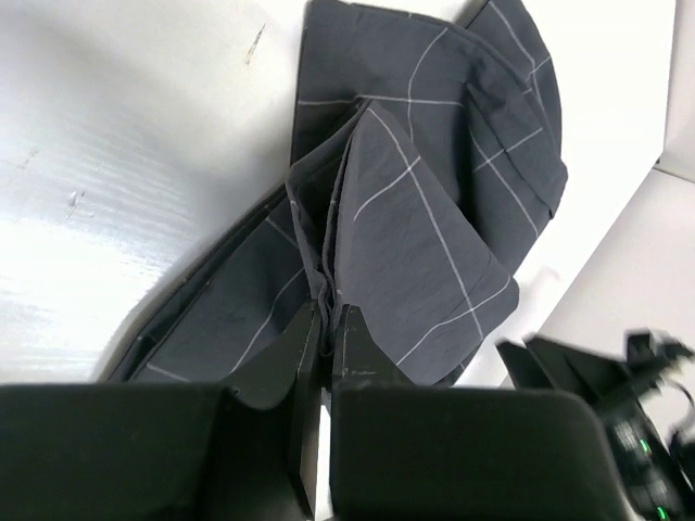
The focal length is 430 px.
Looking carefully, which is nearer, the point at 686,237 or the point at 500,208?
the point at 500,208

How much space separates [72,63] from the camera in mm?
135

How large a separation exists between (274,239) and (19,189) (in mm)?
107

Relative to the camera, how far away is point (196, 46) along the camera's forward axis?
15.7 cm

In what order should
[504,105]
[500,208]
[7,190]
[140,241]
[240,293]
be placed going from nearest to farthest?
[7,190] → [140,241] → [240,293] → [504,105] → [500,208]

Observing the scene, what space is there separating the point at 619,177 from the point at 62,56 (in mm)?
682

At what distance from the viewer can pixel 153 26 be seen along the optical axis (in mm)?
145

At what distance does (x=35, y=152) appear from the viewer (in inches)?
5.56

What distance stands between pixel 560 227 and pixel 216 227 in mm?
487

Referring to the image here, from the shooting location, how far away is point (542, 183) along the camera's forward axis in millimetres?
267

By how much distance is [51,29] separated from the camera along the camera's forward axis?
0.128 meters

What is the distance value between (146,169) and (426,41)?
0.152 meters

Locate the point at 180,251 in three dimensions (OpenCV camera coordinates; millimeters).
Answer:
(-76, -6, 194)

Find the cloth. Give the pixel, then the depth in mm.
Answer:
[424, 207], 223 mm

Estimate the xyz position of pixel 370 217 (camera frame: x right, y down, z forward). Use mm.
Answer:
(12, -24, 215)

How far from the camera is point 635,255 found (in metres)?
0.760

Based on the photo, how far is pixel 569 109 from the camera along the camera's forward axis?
1.265 ft

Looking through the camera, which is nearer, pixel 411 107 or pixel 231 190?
pixel 231 190
